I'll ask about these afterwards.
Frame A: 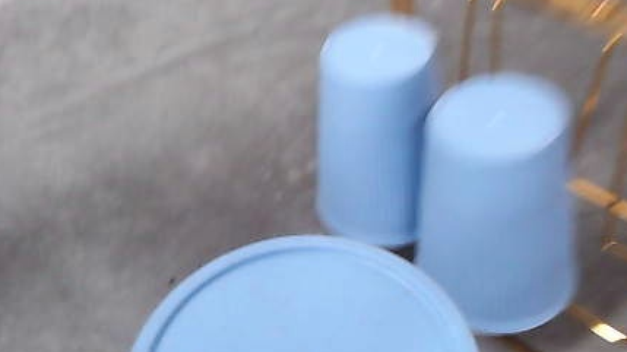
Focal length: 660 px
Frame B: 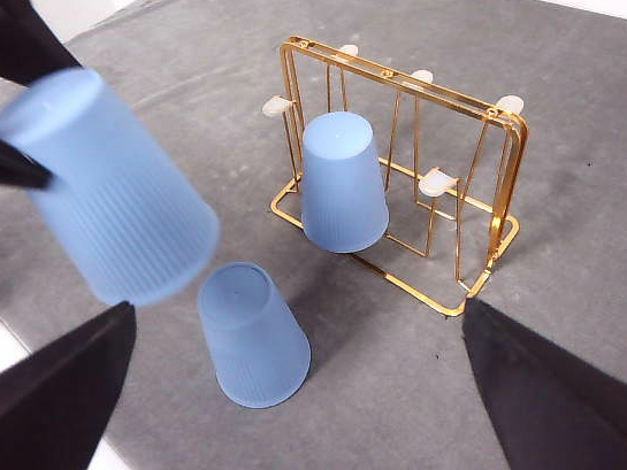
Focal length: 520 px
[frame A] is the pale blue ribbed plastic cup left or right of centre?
right
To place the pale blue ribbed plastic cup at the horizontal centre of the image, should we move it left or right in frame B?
right
